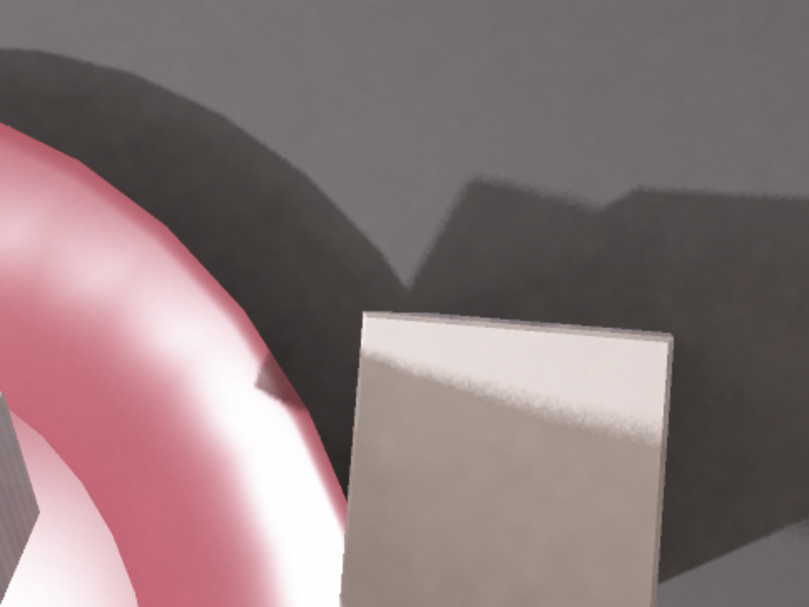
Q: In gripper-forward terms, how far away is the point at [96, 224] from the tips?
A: 0.05 meters
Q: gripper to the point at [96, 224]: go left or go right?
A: left
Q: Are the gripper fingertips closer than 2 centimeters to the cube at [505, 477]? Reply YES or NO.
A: YES
